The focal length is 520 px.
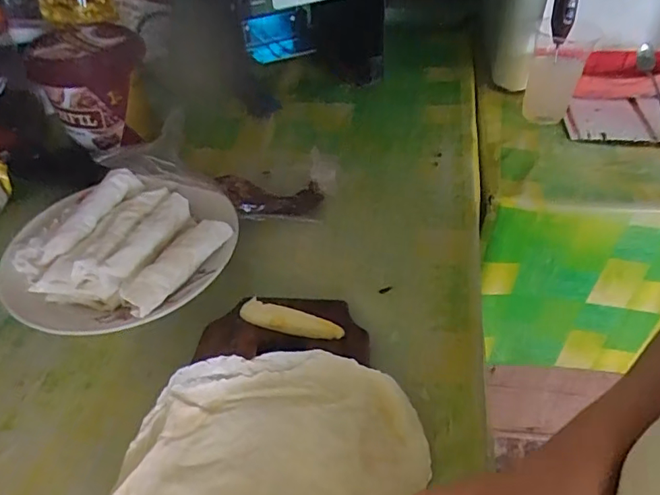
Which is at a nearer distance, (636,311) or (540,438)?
(636,311)

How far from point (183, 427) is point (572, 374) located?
640 mm

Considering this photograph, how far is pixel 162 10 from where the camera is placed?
851mm

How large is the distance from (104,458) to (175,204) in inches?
8.70

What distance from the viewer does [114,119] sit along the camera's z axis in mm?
637

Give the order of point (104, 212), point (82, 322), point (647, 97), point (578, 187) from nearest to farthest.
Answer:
point (82, 322)
point (104, 212)
point (578, 187)
point (647, 97)

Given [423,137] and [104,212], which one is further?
[423,137]

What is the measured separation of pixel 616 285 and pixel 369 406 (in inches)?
17.60

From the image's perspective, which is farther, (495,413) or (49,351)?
(495,413)

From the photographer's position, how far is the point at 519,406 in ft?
2.81

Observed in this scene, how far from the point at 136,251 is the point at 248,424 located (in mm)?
180

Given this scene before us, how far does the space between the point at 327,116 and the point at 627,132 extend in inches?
17.95

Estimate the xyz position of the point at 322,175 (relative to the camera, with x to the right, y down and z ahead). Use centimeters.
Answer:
(-0.8, -8.0, 57.1)

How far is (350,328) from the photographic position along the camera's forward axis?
0.42 meters

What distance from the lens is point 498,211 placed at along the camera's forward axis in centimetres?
59.8

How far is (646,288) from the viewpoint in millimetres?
641

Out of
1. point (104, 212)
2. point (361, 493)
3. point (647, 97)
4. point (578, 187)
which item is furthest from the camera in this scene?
point (647, 97)

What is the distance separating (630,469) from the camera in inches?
9.99

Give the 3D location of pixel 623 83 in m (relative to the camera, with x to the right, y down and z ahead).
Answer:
(0.409, -0.228, 0.701)

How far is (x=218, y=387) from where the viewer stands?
0.38 m

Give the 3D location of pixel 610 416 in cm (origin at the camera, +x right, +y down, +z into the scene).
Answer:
(15.4, 9.3, 27.8)

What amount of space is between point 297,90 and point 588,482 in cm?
72.5

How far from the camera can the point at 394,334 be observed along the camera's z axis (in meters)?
0.43
